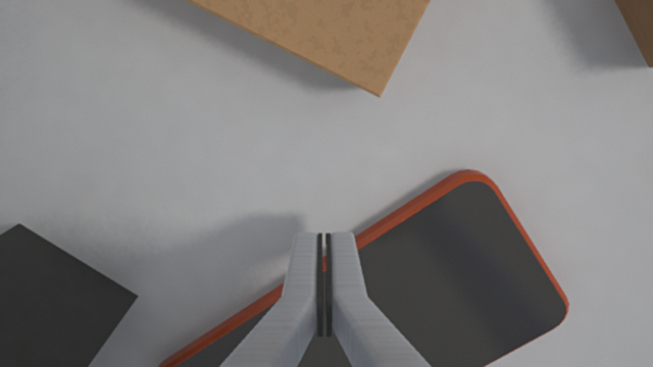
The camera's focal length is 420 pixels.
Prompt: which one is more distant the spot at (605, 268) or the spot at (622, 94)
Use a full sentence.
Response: Of the spot at (605, 268) and the spot at (622, 94), the camera is farther from the spot at (605, 268).

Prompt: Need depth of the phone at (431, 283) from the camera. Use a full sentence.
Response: The distance between the lens and the phone at (431, 283) is 0.151 m.

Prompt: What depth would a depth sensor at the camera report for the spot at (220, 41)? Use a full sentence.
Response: From the lens, the spot at (220, 41) is about 0.132 m away.

